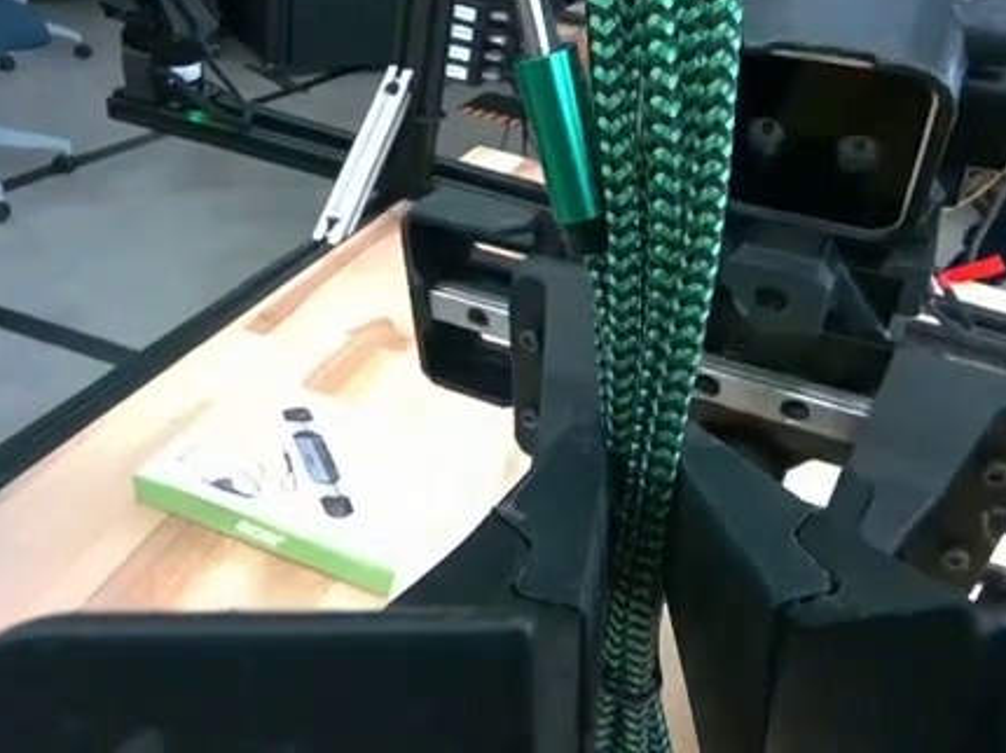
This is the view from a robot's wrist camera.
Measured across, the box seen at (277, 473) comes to 108 mm.
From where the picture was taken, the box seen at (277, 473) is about 319 mm away.
